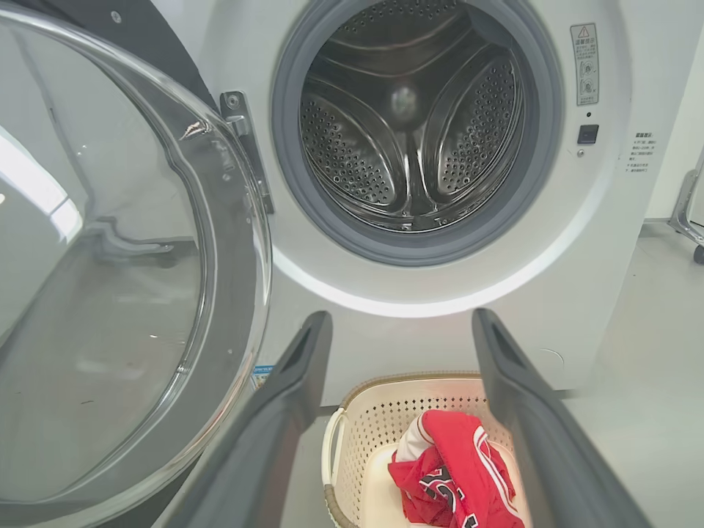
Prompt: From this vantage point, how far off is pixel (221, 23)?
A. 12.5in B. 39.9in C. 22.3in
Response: A. 12.5in

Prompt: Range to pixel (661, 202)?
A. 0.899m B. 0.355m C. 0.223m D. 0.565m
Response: A. 0.899m

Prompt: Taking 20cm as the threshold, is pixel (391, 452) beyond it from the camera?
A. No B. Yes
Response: B. Yes

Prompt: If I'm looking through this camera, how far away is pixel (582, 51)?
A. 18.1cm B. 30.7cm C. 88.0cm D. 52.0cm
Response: B. 30.7cm

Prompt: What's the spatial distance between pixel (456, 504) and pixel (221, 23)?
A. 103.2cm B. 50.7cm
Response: B. 50.7cm

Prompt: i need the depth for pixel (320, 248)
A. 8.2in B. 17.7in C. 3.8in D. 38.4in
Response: B. 17.7in

